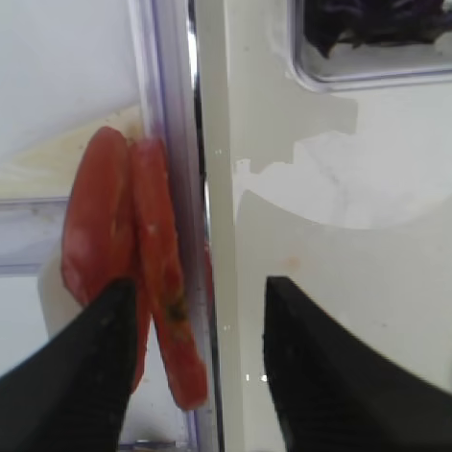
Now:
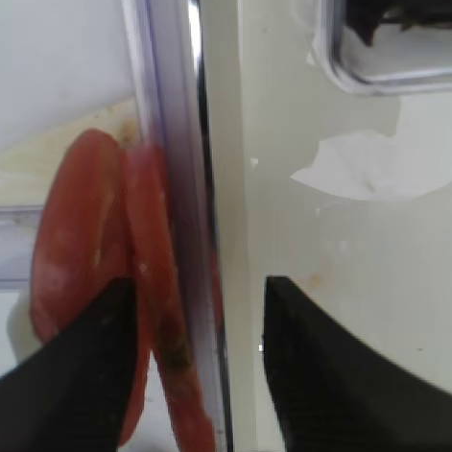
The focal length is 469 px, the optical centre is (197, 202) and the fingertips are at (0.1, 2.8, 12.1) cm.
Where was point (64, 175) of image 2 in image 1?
[87, 161]
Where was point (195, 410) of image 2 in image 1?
[191, 355]
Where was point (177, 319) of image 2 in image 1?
[177, 272]
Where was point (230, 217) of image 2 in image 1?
[220, 207]
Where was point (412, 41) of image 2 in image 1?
[361, 55]
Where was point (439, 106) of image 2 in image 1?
[388, 108]
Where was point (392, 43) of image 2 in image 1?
[345, 56]
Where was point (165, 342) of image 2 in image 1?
[167, 291]
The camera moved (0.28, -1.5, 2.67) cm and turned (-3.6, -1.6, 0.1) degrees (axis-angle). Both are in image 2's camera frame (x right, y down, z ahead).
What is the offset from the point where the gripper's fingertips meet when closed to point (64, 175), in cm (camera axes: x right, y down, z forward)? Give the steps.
In image 1: (87, 161)
Lens distortion: small
Corrected for the turn = (87, 161) rotated by (3.6, 1.6, -0.1) degrees = (100, 132)
Shift in y = 132 - 175 = -43 px
Pixels from centre = 132 - 202 = -70 px
Depth = (focal length × move down - pixels from centre × move ahead) / shift = (469 × (-1.5) - (-70) × 2.67) / (-43) = (-703.5 - (-186.9)) / (-43) = -516.6 / (-43) = 12.0 cm
Right of the camera = (x - centre x) × depth / focal length = (64 - 197) × 12.0 / 469 = -3.4 cm
Down from the camera = (y - centre y) × depth / focal length = (175 - 202) × 12.0 / 469 = -0.7 cm
Offset = (right, down, depth) - fingertips = (-3.4, -0.7, 12.0) - (0.1, 2.8, 12.1) = (-3.5, -3.5, -0.1) cm
Is that point where the fingertips would close? no
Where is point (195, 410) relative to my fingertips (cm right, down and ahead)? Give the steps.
In image 1: (191, 355)
Lens distortion: small
Corrected for the turn = (191, 355) rotated by (3.6, 1.6, -0.1) degrees = (204, 323)
Shift in y = 323 - 410 = -87 px
Pixels from centre = 323 - 202 = 121 px
Depth = (focal length × move down - pixels from centre × move ahead) / shift = (469 × (-1.5) - 121 × 2.67) / (-87) = (-703.5 - 323.07) / (-87) = -1026.57 / (-87) = 11.8 cm
Right of the camera = (x - centre x) × depth / focal length = (195 - 197) × 11.8 / 469 = -0.1 cm
Down from the camera = (y - centre y) × depth / focal length = (410 - 202) × 11.8 / 469 = 5.2 cm
Offset = (right, down, depth) - fingertips = (-0.1, 5.2, 11.8) - (0.1, 2.8, 12.1) = (-0.2, 2.4, -0.3) cm
Is that point where the fingertips would close? no
